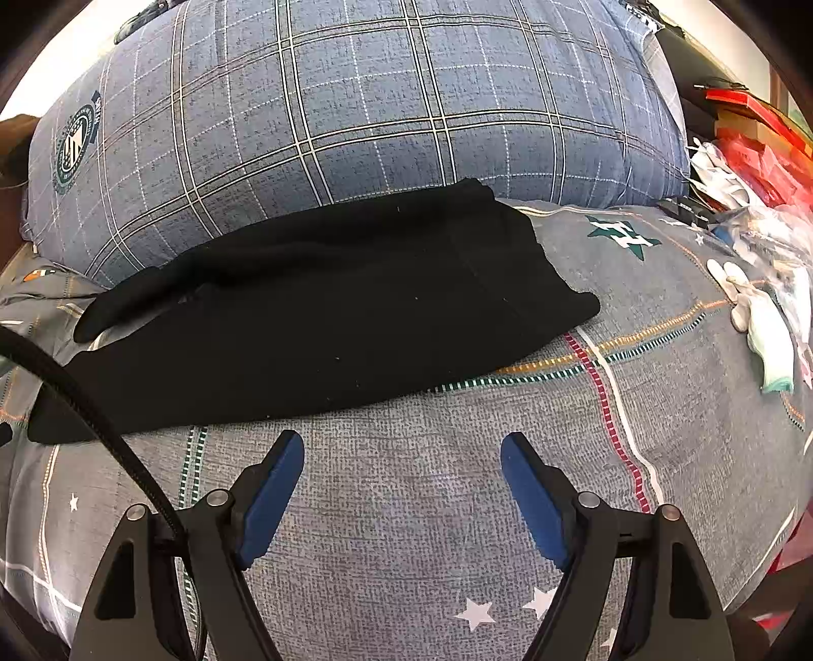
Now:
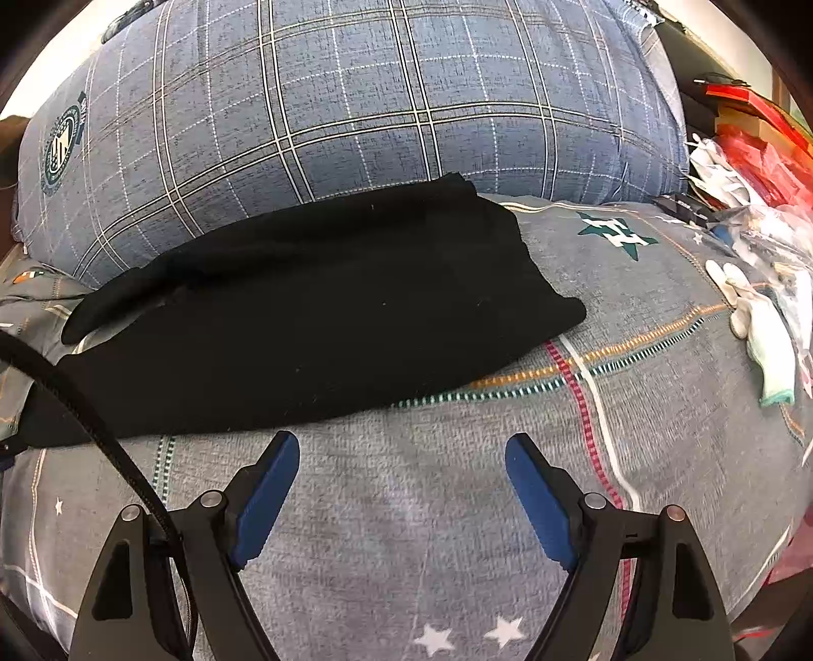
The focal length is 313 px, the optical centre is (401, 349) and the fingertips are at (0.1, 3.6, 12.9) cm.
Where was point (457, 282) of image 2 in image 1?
[481, 279]
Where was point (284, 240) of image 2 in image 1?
[306, 241]
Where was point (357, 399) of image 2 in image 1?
[389, 389]
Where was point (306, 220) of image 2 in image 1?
[327, 222]
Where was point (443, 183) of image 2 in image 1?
[461, 187]
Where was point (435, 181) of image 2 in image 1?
[452, 186]
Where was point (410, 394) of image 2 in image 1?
[444, 380]
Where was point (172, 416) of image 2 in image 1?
[193, 413]
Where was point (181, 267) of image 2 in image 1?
[202, 266]
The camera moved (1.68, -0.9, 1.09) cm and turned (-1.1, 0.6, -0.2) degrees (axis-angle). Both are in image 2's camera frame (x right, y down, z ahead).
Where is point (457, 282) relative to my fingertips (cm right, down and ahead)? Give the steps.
Same point in image 1: (481, 279)
Lens distortion: too large to triangulate
Depth by eye ~ 19.1 cm
Right of the camera = (x - centre x) * depth / focal length = (457 - 401) * 19.1 / 313 = 3.4 cm
Down from the camera = (y - centre y) * depth / focal length = (282 - 349) * 19.1 / 313 = -4.1 cm
Offset = (right, down, depth) - fingertips = (3.4, -4.1, 19.1) - (0.1, 3.6, 12.9) = (3.3, -7.7, 6.2) cm
Would the fingertips close on that exact spot? no
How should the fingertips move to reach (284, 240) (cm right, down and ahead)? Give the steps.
Same point in image 1: (306, 241)
Lens distortion: too large to triangulate
Depth by eye ~ 21.9 cm
Right of the camera ~ -9.0 cm
Down from the camera ~ -8.4 cm
Offset = (right, down, depth) - fingertips = (-9.0, -8.4, 21.9) - (0.1, 3.6, 12.9) = (-9.1, -12.0, 9.0) cm
Would the fingertips close on that exact spot? no
